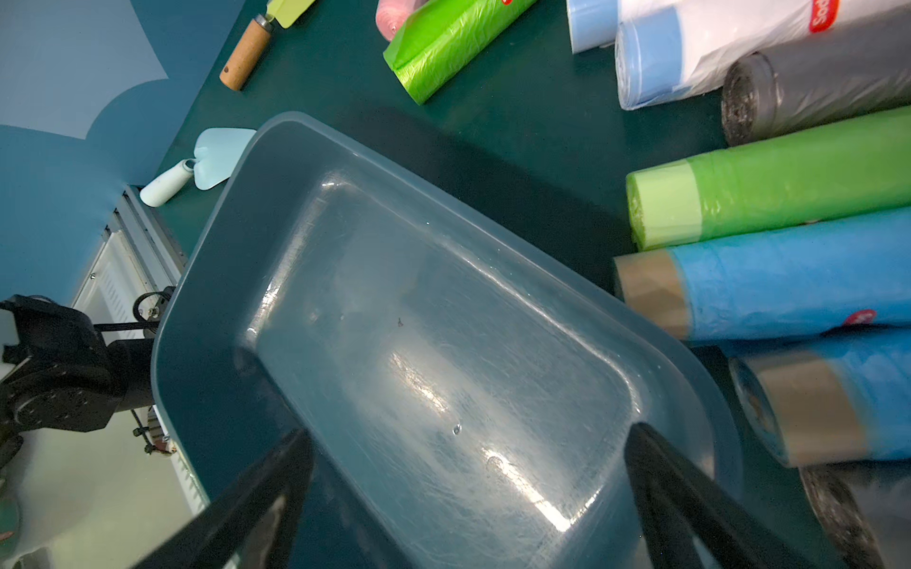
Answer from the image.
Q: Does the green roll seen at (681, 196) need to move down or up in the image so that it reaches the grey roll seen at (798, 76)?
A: up
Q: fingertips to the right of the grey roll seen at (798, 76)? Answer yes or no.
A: No.
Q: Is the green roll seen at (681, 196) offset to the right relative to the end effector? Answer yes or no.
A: Yes.
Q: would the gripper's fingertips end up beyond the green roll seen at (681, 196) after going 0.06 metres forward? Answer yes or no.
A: No.
